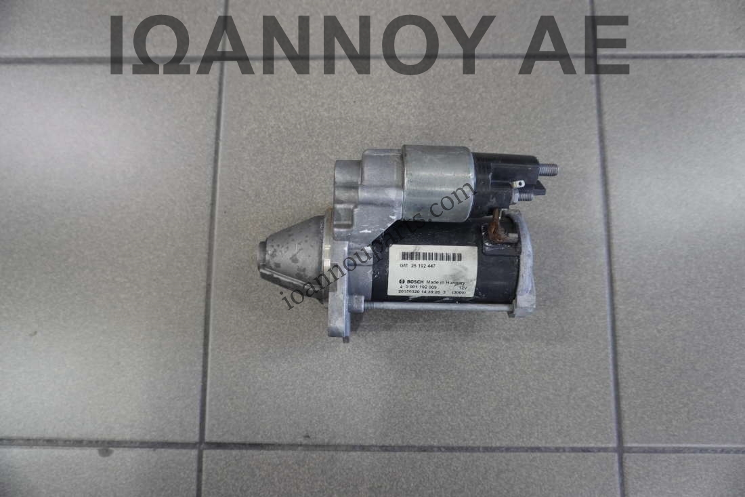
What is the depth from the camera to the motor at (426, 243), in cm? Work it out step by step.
Edge pixels: (257, 265), (526, 226)
Physical span across the line of sight: about 18.0 cm
Span in the image = sqrt((526 - 257)^2 + (265 - 226)^2) = 272 px
Focal length: about 500 px
Distance = focal length * physical span / span in the image = 500 * 18.0 / 272 = 33.1 cm
